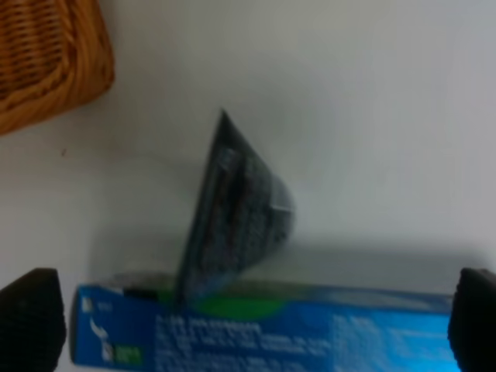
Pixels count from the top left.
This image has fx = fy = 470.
[request] Next target the basket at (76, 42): what gripper-frame move gets the fingertips there? Reply in plain English.
[reply] In the end effector's own frame, reaching the basket takes a move of 99 mm left, 49 mm up and 176 mm forward.
